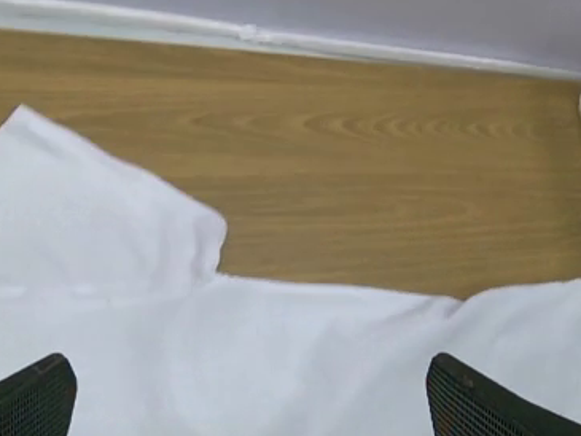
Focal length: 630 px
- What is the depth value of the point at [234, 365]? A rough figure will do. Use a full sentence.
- The depth of the point at [234, 365] is 40 cm.
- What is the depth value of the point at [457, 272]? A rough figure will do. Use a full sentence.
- The depth of the point at [457, 272] is 51 cm.
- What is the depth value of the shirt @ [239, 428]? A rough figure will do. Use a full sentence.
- The depth of the shirt @ [239, 428] is 39 cm.
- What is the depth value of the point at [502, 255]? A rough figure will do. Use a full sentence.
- The depth of the point at [502, 255] is 53 cm.
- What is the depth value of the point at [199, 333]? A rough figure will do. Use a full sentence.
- The depth of the point at [199, 333] is 40 cm.
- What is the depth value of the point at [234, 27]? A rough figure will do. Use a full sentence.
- The depth of the point at [234, 27] is 51 cm.
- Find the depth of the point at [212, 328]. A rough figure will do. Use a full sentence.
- Seen from the camera, the point at [212, 328] lies at a depth of 41 cm.
